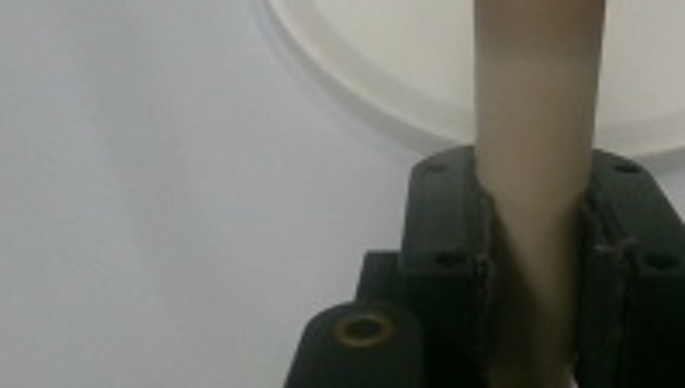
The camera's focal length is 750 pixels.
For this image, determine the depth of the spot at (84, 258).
8.7 inches.

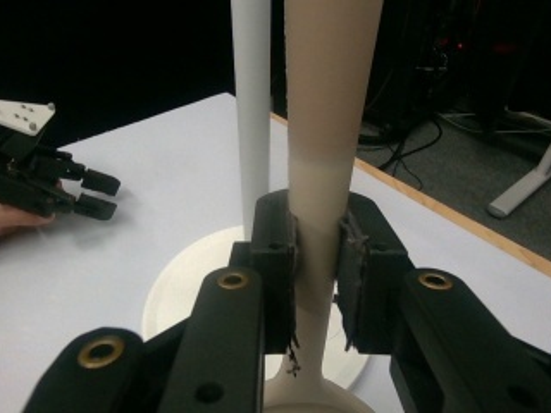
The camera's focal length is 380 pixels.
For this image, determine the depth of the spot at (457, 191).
56.7 inches.

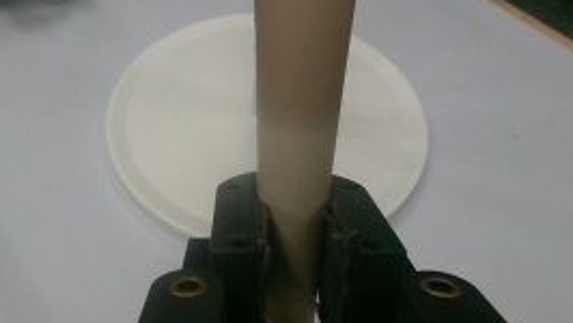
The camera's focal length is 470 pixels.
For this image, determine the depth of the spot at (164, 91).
12.5 inches.

